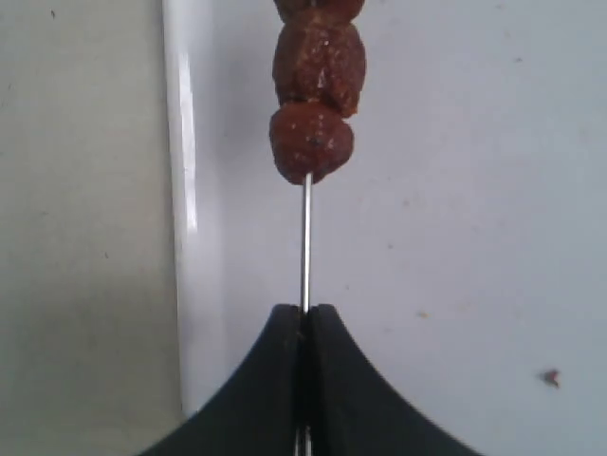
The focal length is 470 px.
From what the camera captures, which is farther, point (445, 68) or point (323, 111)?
point (445, 68)

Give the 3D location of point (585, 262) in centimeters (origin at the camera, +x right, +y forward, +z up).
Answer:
(8.2, 13.7, -1.5)

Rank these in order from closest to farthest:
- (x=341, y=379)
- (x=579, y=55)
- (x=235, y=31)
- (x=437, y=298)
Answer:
(x=341, y=379) < (x=579, y=55) < (x=437, y=298) < (x=235, y=31)

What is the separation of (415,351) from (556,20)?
112 mm

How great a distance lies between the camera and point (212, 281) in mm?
204

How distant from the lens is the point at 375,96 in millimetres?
164

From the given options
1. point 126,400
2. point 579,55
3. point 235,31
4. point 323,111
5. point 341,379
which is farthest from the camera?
point 126,400

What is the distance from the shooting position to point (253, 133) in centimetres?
18.9

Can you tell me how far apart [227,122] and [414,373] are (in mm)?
121

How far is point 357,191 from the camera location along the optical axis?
16.9cm

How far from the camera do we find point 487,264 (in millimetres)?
150

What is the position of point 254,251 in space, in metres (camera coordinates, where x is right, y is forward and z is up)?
(-0.020, 0.193, -0.017)

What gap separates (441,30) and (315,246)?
0.086 meters

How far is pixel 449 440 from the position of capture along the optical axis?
0.065m

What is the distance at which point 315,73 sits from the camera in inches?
4.11

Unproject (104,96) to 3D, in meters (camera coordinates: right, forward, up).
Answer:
(-0.096, 0.230, 0.056)

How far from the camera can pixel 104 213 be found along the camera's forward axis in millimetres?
236

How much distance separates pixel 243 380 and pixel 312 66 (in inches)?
2.63

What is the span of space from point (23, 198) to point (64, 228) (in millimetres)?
39

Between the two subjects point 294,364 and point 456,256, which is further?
point 456,256

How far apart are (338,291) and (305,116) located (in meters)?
0.089

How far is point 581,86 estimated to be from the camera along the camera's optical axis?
0.441 ft

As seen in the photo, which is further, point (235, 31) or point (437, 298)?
point (235, 31)
